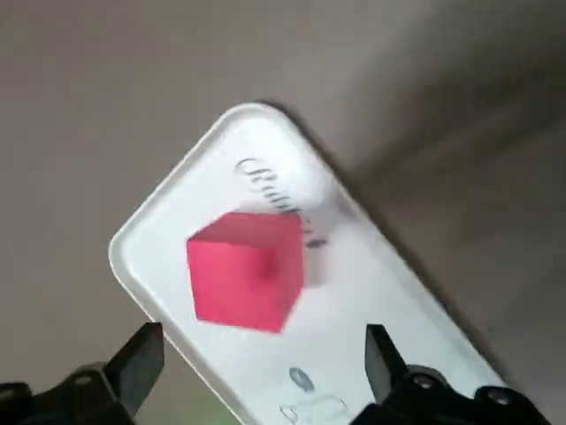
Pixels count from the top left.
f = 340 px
the spot at pixel (x=170, y=62) ↔ the spot at pixel (x=317, y=355) distance (cm) ... 25
the spot at pixel (x=439, y=127) distance from viewpoint (cm) ... 20
further back: the spot at pixel (x=317, y=355) or the spot at pixel (x=204, y=137) ... spot at pixel (x=317, y=355)
point-to-point distance the spot at pixel (x=439, y=127)–the spot at pixel (x=121, y=398) (cm) ... 21
the spot at pixel (x=432, y=326) observed depth (cm) ... 24
range to the spot at pixel (x=507, y=325) (cm) ... 23
direct distance the spot at pixel (x=507, y=325)–the spot at pixel (x=432, y=326) (cm) ... 5
nearer to lens (the spot at pixel (x=170, y=62) / the spot at pixel (x=121, y=398)) ... spot at pixel (x=121, y=398)
